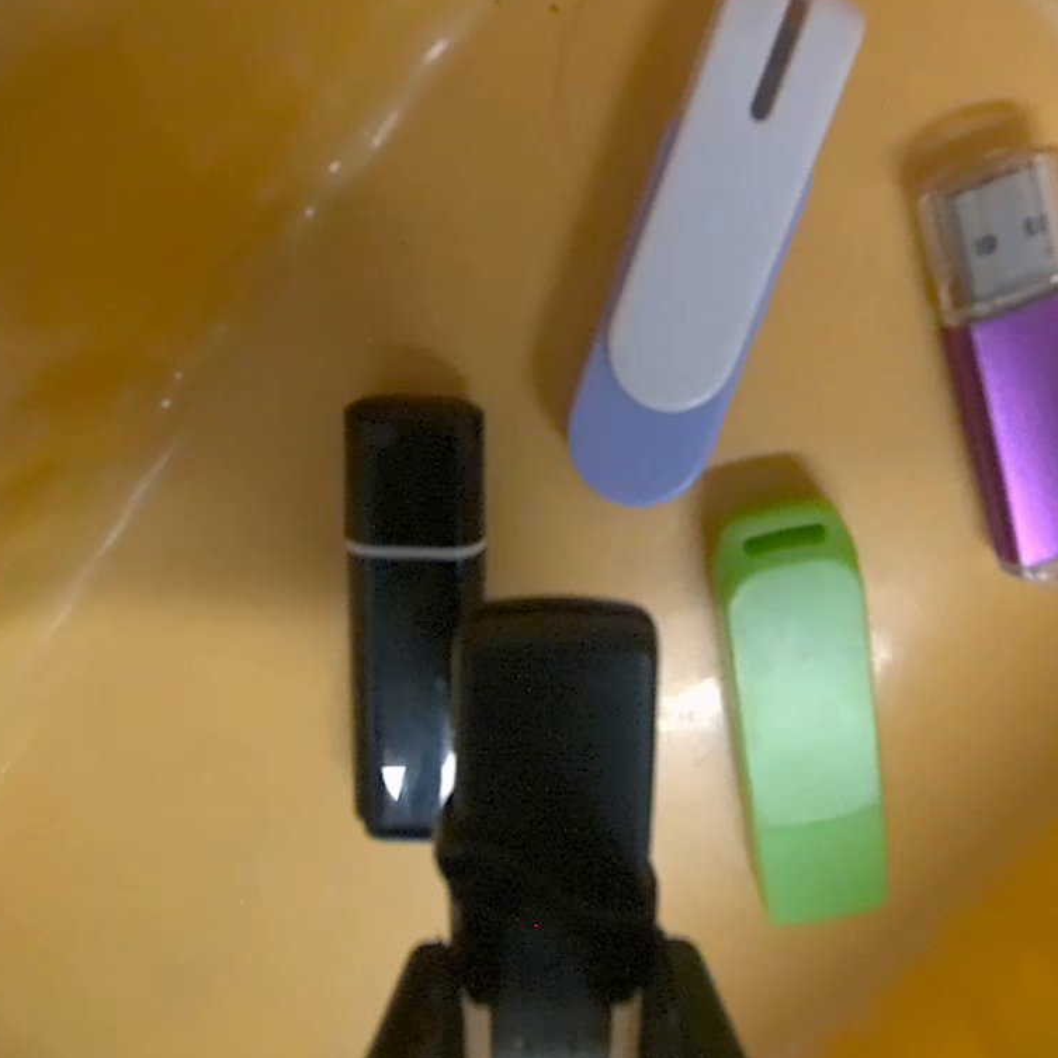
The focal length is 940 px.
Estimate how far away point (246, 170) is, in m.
0.11
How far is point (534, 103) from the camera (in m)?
0.11
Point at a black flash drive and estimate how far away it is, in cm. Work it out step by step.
Pixel: (419, 537)
Endpoints: (413, 398), (422, 838)
Span in pixels = sqrt((422 - 413)**2 + (838 - 398)**2) = 440 px
True span ~ 5.7 cm
Distance from the camera = focal length * true span / span in pixels = 940 * 5.7 / 440 = 12.2 cm
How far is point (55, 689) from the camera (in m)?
0.13
